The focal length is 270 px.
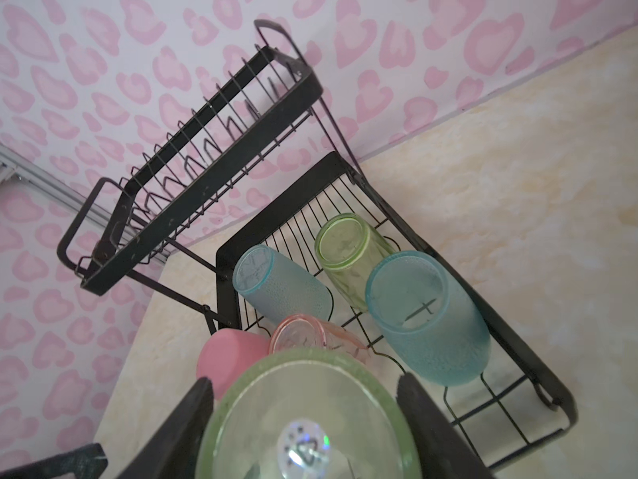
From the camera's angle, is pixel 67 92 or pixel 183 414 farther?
pixel 67 92

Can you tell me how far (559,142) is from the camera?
0.340 m

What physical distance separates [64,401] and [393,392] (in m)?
0.721

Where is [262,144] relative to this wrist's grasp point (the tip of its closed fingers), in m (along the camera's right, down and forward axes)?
(-0.038, -0.120, 0.112)

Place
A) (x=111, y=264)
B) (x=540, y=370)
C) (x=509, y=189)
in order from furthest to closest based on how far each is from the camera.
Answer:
(x=509, y=189) > (x=111, y=264) > (x=540, y=370)

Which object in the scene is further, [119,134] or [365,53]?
[119,134]

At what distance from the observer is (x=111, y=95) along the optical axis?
47.0 cm

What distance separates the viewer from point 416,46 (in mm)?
414

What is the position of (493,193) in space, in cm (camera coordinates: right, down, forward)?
(21.5, -5.3, 34.9)

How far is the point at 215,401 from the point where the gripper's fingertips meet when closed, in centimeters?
20.4

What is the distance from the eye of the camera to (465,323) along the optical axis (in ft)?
0.640

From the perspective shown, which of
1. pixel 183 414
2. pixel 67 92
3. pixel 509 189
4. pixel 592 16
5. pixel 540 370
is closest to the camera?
pixel 183 414

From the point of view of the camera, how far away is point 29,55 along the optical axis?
42.1 cm

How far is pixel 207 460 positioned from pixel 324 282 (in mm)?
346

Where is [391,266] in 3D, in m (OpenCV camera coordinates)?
(0.053, 0.019, 0.205)

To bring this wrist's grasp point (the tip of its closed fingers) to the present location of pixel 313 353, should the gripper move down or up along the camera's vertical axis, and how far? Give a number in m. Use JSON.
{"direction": "up", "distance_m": 0.018}

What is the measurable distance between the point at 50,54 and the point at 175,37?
0.753ft

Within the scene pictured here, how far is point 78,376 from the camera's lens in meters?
0.580

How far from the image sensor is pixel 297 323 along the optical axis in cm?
25.4

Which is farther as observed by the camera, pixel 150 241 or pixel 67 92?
pixel 67 92

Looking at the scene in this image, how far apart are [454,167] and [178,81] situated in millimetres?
470

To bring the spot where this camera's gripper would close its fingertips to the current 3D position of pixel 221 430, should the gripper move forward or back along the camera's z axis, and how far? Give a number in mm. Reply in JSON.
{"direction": "back", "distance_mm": 26}

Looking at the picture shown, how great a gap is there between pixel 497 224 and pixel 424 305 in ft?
0.684

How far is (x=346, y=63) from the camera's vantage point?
1.413ft

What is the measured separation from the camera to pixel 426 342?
181mm

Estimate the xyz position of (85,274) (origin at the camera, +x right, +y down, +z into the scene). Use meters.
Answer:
(-0.221, 0.031, 0.237)

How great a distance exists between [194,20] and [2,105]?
44.5 centimetres
